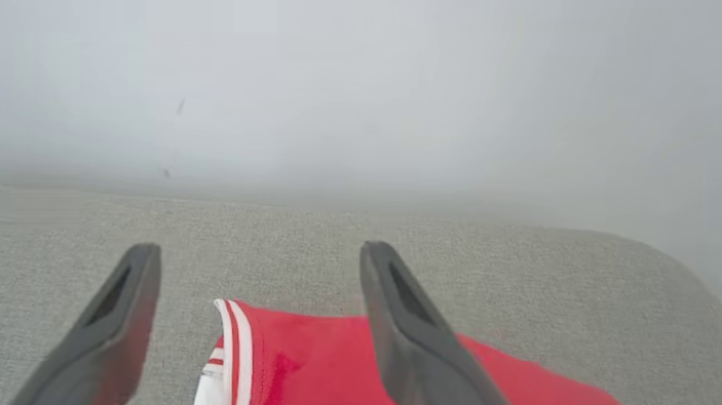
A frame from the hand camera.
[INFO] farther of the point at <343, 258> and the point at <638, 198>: the point at <638, 198>
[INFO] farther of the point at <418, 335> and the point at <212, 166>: the point at <212, 166>
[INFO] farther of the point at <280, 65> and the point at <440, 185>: the point at <440, 185>
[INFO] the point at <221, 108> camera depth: 45.5 cm
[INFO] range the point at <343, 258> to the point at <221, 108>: 19.3 cm
